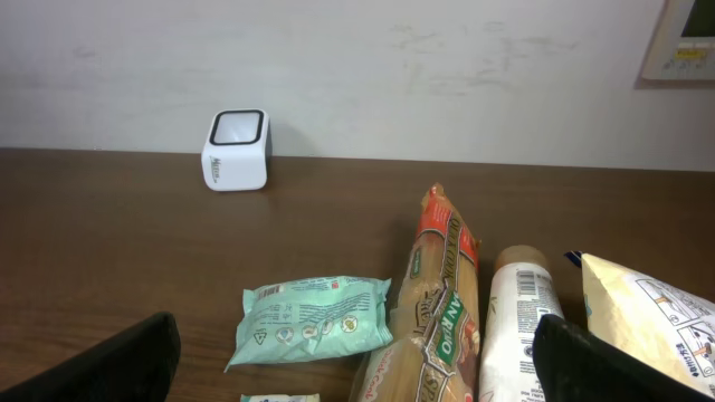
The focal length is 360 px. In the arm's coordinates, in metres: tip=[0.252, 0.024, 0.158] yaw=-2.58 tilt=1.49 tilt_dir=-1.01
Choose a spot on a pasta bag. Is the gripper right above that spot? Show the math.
Pasta bag: pixel (430, 325)
Spot straight below the gripper: below the picture
Error right in the picture ≈ 0.048 m
Error up in the picture ≈ 0.103 m
Picture right, in the arm's axes = (cos(yaw), sin(yaw)) = (cos(-2.58), sin(-2.58)) = (-0.846, -0.533)
Picture up, in the arm's axes = (-sin(yaw), cos(yaw)) = (0.533, -0.846)
Move = error right · picture right + error up · picture up = 0.048 · (-0.846, -0.533) + 0.103 · (0.533, -0.846) = (0.014, -0.113) m
Target = tip + move = (0.252, 0.024) + (0.014, -0.113) = (0.266, -0.089) m
Distance to move = √(0.014² + (-0.113)²) = 0.114 m
Lined up (within 0.02 m)? 0.114 ≥ 0.02, so no
